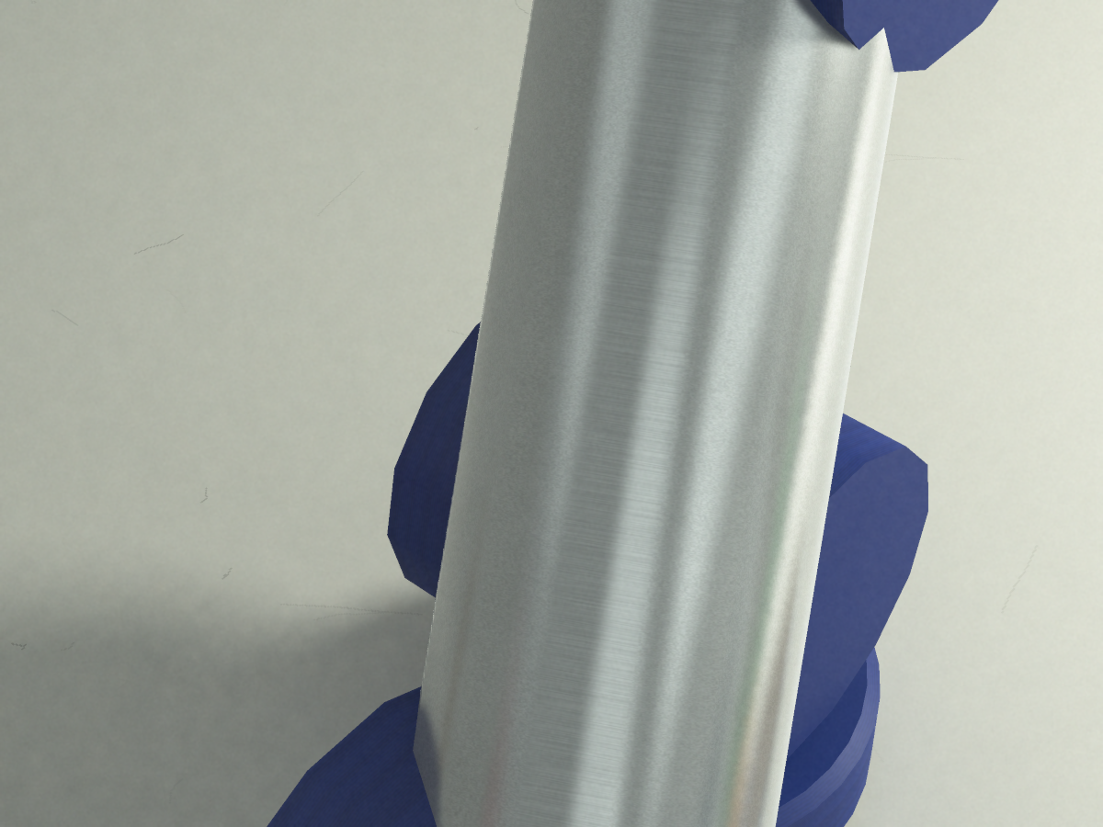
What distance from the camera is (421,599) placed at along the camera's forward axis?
2.090 feet

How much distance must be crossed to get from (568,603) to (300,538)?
11.75 inches

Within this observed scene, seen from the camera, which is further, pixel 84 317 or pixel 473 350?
pixel 84 317

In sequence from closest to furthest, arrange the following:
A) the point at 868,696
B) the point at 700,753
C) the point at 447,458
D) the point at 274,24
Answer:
the point at 700,753, the point at 447,458, the point at 868,696, the point at 274,24

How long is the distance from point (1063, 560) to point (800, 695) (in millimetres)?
159

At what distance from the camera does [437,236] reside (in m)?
0.77

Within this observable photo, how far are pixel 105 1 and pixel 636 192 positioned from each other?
1.894 feet

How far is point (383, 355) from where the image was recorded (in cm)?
72.0

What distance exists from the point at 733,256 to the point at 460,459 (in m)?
0.07

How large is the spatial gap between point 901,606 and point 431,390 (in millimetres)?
193

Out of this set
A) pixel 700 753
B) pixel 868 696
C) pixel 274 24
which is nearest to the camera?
pixel 700 753

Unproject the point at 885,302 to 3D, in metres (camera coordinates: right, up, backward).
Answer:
(0.122, 0.040, -0.735)

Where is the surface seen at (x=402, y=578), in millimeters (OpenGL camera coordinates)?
(-48, -53, -644)

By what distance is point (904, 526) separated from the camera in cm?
52.6

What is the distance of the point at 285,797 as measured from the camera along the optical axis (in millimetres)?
584

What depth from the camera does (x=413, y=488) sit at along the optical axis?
0.52 m

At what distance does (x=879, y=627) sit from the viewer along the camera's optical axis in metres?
0.55

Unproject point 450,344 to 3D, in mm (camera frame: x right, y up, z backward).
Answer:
(-36, 25, -723)

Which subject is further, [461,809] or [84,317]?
[84,317]

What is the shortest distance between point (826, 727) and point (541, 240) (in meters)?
0.23

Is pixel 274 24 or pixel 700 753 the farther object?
pixel 274 24

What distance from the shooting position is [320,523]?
2.170 ft

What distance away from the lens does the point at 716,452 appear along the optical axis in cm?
37.1
